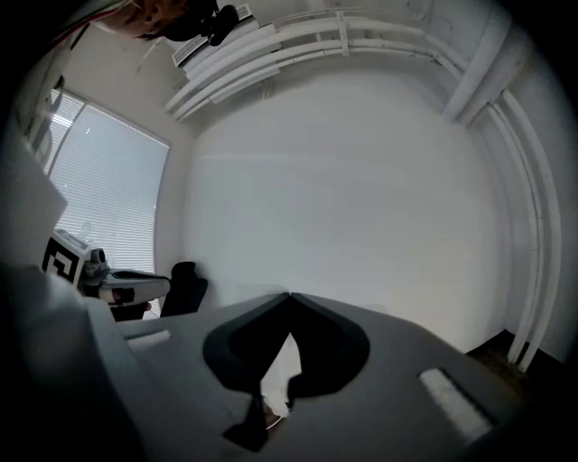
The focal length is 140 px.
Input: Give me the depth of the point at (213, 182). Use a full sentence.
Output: Along the camera's viewing axis, the point at (213, 182) is 1.141 metres out.
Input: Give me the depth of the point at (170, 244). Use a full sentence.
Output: Along the camera's viewing axis, the point at (170, 244) is 1.087 metres out.
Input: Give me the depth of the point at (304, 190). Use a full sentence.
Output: Along the camera's viewing axis, the point at (304, 190) is 0.843 metres out.
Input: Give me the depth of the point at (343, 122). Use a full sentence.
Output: Along the camera's viewing axis, the point at (343, 122) is 0.808 metres out.
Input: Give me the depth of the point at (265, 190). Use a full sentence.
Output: Along the camera's viewing axis, the point at (265, 190) is 0.938 metres out.
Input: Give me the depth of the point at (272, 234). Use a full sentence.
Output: Along the camera's viewing axis, the point at (272, 234) is 0.876 metres out.
